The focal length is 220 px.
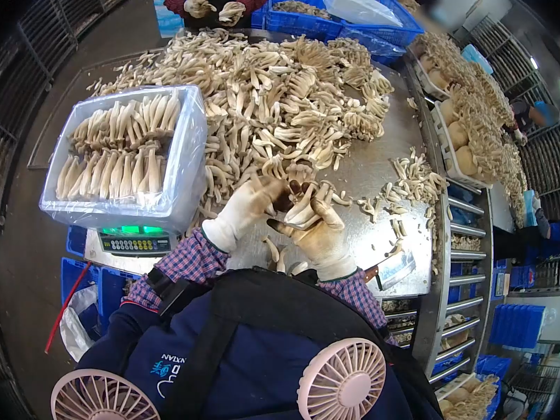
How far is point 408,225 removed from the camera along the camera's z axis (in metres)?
0.721

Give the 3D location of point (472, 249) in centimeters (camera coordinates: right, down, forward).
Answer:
(116.7, 22.1, 89.7)

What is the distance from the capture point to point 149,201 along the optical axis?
12.70 inches

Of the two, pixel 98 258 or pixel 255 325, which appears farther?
pixel 98 258

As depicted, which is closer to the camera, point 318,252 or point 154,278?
point 154,278

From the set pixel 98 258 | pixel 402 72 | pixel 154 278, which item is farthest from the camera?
pixel 402 72

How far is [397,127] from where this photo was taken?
0.846 m

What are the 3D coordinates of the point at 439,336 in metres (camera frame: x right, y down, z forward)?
(0.670, 0.520, 0.600)

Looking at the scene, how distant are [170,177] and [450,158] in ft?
3.693

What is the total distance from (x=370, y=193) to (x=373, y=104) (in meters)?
0.397

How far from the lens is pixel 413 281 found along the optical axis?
685 mm

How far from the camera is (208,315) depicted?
0.614 feet

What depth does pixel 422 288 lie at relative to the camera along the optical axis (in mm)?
683

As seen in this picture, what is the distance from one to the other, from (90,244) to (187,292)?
0.551m

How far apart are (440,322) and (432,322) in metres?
0.039

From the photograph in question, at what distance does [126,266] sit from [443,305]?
117.4 centimetres

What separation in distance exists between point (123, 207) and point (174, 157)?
0.439 feet

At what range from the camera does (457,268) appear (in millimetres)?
1380

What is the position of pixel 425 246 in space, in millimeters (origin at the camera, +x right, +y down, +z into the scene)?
(598, 142, 728)

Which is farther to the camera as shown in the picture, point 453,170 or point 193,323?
point 453,170

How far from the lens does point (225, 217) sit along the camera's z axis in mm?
334

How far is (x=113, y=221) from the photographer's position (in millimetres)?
470

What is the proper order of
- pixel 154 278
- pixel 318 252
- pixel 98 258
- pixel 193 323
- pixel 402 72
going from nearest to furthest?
pixel 193 323 < pixel 154 278 < pixel 318 252 < pixel 98 258 < pixel 402 72
